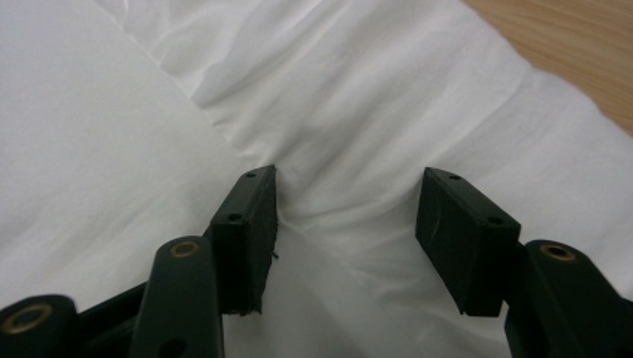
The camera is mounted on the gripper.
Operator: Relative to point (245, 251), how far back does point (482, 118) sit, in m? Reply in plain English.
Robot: I'd say 0.05 m.
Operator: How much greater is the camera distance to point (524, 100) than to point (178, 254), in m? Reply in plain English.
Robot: Just about 0.07 m.
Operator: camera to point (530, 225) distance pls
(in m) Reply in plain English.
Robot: Close to 0.12 m.
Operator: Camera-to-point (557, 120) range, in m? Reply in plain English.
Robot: Somewhere near 0.14 m.
